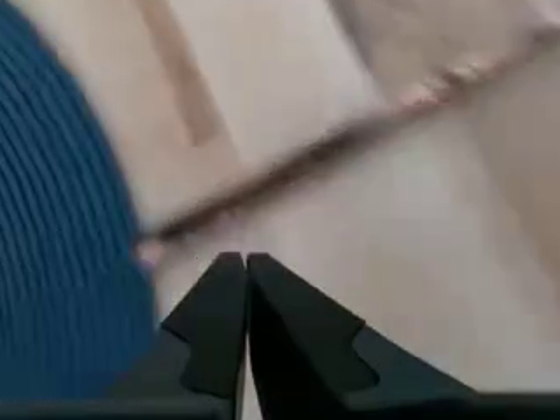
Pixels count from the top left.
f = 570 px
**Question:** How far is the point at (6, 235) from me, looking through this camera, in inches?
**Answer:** 8.0 inches

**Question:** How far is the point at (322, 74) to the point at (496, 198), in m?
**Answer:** 0.059 meters

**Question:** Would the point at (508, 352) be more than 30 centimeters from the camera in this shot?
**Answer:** No

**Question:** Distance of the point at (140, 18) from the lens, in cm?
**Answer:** 19.0 centimeters

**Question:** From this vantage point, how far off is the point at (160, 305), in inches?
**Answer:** 7.2 inches

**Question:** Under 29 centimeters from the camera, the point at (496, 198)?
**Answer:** Yes

